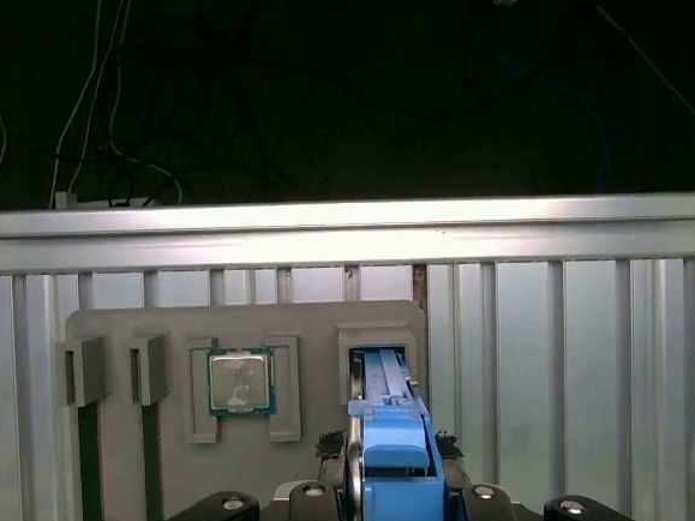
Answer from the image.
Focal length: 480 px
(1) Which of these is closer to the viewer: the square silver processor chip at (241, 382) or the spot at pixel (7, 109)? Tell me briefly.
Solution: The square silver processor chip at (241, 382) is the nearer one.
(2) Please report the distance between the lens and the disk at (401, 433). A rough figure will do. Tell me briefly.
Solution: Estimated at 5 in.
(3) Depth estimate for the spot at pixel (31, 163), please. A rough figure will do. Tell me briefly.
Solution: That's 45 in.
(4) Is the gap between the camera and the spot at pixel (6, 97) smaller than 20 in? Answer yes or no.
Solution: No
